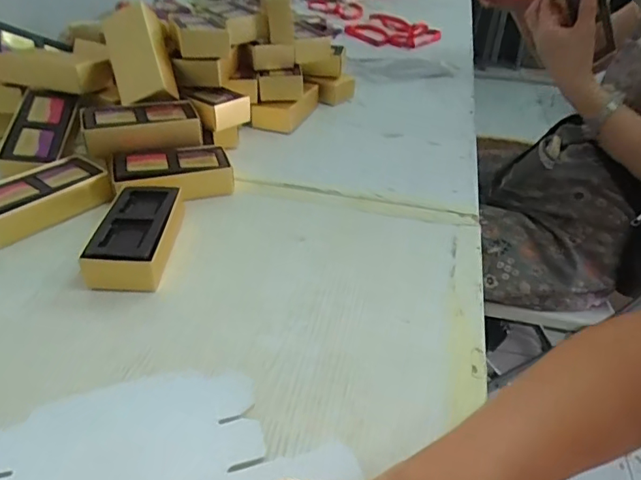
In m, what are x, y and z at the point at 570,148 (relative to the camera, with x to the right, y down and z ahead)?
(0.417, -0.153, 0.855)

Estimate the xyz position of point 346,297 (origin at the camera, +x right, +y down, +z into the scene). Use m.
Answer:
(0.021, 0.046, 0.411)

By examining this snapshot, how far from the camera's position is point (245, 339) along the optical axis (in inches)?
14.77

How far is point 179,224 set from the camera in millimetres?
481

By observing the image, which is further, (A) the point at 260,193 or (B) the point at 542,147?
(B) the point at 542,147

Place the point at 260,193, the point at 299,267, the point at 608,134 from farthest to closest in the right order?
the point at 608,134 → the point at 260,193 → the point at 299,267

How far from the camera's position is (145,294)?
40.6cm

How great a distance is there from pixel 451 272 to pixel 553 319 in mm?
521

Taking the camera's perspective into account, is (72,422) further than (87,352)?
No

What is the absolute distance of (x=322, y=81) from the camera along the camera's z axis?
751 millimetres

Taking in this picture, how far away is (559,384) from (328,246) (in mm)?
228

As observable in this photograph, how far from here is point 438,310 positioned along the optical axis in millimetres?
407

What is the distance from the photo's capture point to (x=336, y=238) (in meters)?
0.476

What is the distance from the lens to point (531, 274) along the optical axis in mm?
805

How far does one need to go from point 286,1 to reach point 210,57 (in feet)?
0.471

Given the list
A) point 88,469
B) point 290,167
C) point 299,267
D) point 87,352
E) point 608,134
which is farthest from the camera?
point 608,134

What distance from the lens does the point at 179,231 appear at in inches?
18.70

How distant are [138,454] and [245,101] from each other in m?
0.418

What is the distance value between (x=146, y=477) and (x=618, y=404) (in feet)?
0.869

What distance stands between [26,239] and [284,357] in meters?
0.265

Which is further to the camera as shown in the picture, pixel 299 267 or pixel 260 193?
pixel 260 193

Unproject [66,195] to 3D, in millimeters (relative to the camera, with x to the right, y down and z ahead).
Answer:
(-234, -41, 472)

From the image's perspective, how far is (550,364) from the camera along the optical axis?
0.997 feet
